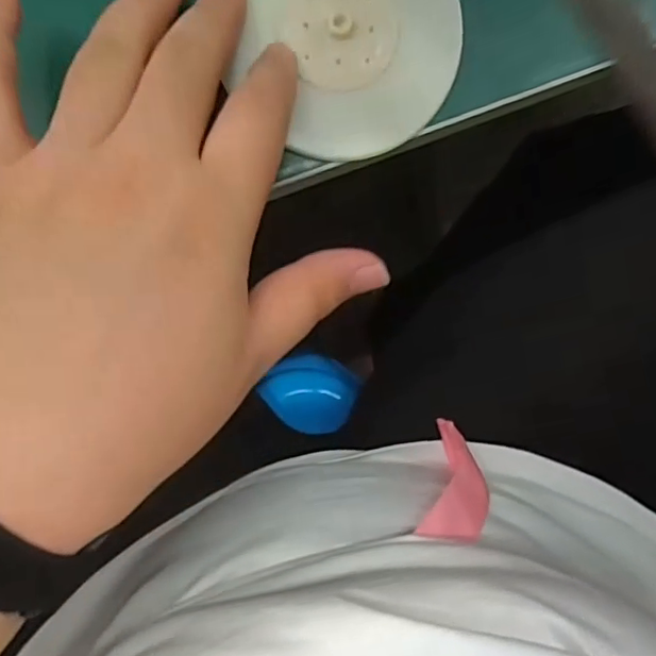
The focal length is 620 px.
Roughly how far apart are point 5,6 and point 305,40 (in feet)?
0.309

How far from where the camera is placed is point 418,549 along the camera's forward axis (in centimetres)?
27.2

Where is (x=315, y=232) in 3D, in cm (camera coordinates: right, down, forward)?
(-1.6, -11.3, 75.1)

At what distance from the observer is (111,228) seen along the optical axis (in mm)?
159

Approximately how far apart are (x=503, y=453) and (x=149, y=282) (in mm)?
279

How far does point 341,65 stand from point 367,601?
0.198 m

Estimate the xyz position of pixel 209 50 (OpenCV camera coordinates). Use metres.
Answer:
(-0.035, -0.082, 0.189)

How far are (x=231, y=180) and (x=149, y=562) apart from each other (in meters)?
0.230

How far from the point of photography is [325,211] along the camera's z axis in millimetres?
749

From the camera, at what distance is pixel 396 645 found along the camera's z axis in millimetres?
210

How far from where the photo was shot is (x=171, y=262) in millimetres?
164

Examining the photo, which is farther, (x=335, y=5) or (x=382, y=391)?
(x=382, y=391)

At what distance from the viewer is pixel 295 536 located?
0.301 meters

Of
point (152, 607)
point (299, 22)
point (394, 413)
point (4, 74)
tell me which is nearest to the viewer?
point (4, 74)

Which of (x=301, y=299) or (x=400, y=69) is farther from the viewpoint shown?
(x=400, y=69)

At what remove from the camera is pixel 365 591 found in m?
0.239

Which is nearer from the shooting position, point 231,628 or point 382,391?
point 231,628

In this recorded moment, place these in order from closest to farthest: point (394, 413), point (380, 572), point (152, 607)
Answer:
1. point (380, 572)
2. point (152, 607)
3. point (394, 413)

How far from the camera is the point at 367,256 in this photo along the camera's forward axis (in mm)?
206

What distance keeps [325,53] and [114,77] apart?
81mm

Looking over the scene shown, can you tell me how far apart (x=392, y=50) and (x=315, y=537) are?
215 millimetres

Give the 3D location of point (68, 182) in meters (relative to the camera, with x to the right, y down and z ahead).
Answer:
(-0.068, -0.038, 0.164)

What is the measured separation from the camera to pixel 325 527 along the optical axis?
30.3cm
